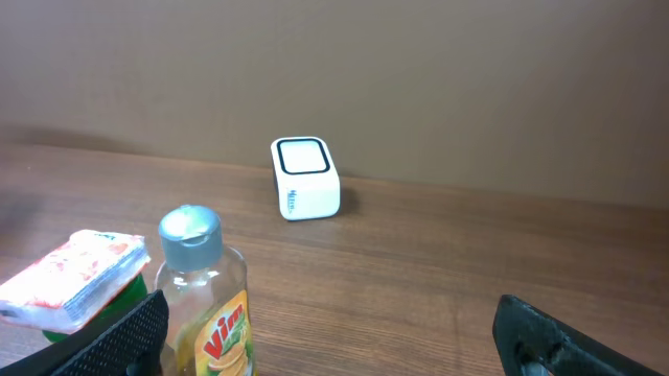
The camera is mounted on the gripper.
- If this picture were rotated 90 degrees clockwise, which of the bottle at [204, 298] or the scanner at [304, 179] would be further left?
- The bottle
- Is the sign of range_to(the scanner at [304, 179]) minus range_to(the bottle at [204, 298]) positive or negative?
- Positive
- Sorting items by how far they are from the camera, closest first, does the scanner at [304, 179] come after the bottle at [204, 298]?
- Yes
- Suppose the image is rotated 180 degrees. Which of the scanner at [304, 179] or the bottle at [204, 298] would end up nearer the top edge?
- The bottle
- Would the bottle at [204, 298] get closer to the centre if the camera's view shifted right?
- No
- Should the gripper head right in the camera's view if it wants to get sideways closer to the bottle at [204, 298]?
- No
